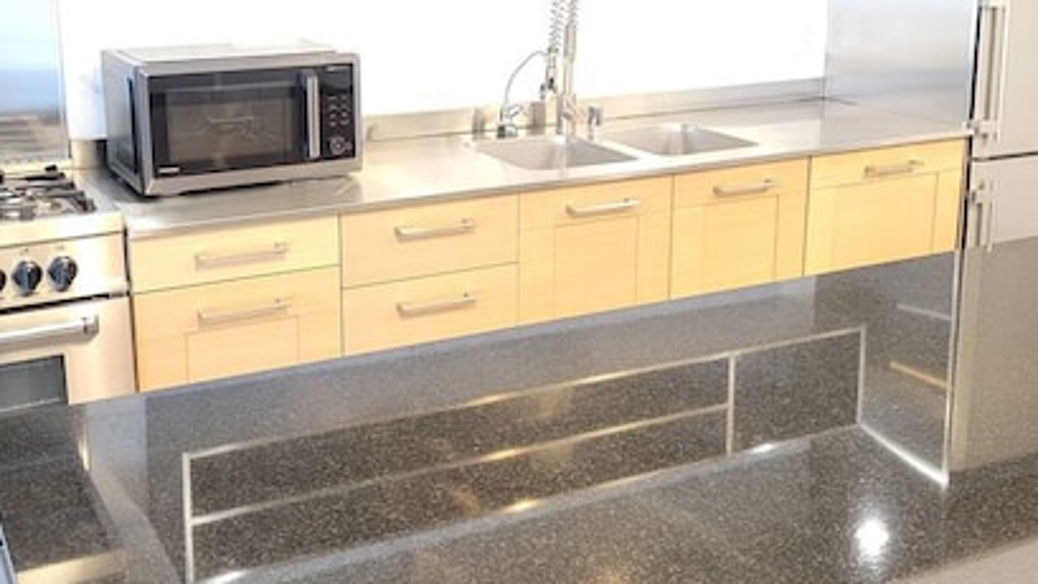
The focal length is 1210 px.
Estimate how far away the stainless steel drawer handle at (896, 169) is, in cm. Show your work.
Endpoints: (863, 174), (923, 165)
Physical size ≈ 17.0 cm
Apparent size = √((923 − 863)² + (174 − 165)²) = 61 px
Depth = focal length × physical size / apparent size = 1210 × 17.0 / 61 = 337.2 cm
